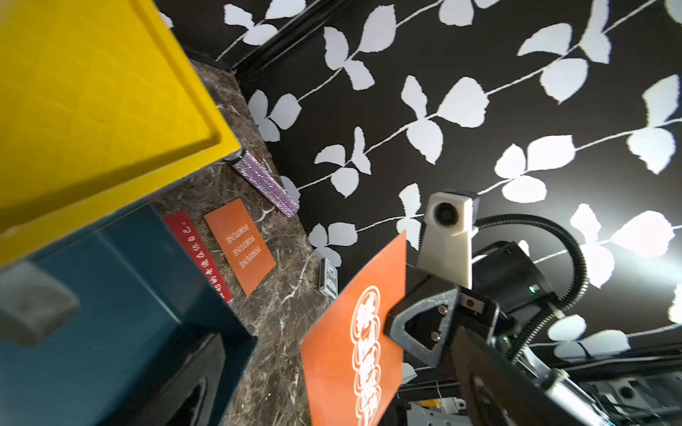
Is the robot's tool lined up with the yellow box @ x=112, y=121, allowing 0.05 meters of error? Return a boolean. false
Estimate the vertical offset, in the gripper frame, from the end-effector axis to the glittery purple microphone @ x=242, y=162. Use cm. down 4.6 centimeters
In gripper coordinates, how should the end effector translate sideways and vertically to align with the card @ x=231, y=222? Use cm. left 18.1 centimeters / down 12.3 centimeters
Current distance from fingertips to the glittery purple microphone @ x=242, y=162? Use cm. 41.9 centimeters
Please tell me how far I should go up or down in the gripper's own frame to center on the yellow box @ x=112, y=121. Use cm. up 7.5 centimeters
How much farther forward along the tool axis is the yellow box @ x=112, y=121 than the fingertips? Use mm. 26 millimeters
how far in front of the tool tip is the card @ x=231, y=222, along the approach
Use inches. 11.7 inches
